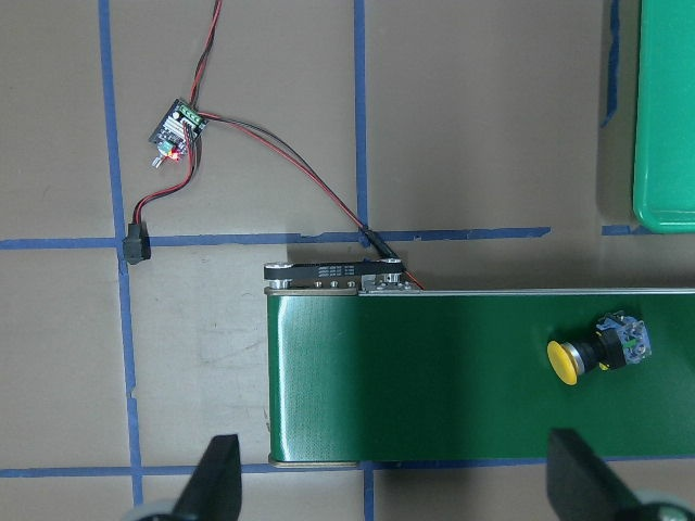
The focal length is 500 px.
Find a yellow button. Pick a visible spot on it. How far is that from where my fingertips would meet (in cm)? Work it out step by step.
Where the fingertips would meet: at (389, 443), depth ~ 16.0 cm
Yellow button: at (560, 358), depth ~ 42.9 cm
Ahead = object depth - fingertip depth = 42.9 - 16.0 = 26.9 cm
Right of the fingertips ~ 16.7 cm
Down from the fingertips ~ 2.5 cm
Straight-line distance = sqrt(ahead**2 + right**2 + down**2) = sqrt(26.9**2 + 16.7**2 + 2.5**2) = 31.8 cm
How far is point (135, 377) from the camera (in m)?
0.52
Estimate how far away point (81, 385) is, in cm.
51.5
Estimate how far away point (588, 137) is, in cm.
49.1
